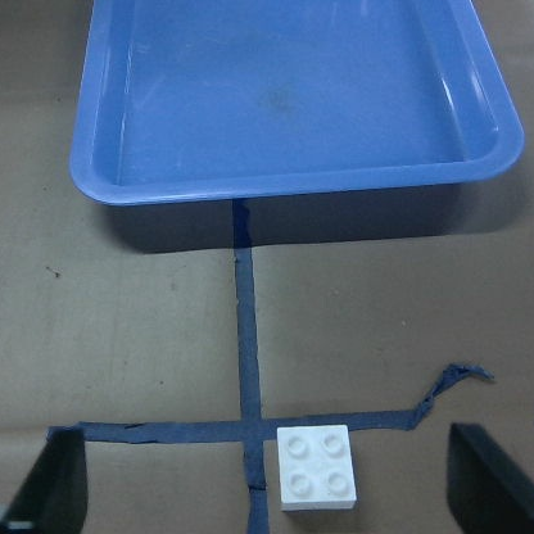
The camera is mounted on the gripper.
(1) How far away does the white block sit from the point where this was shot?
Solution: 26.4 cm.
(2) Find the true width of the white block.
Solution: 3.1 cm.
